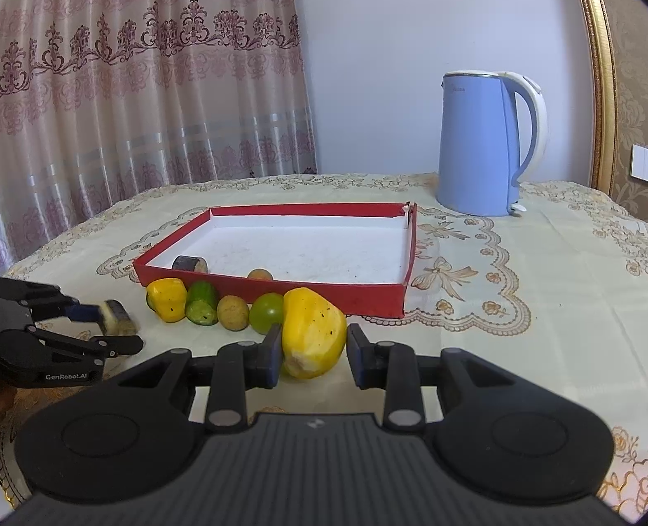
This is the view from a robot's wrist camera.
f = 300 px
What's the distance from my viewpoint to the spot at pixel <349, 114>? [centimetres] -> 127.4 cm
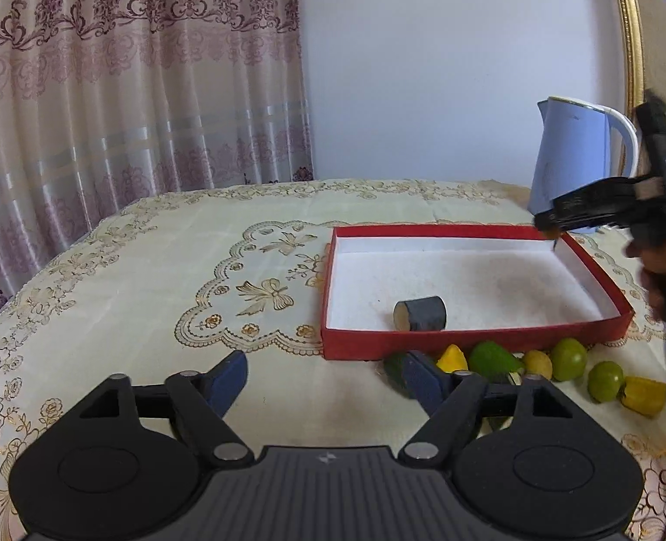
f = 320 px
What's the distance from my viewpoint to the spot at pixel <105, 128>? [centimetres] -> 68.8 cm
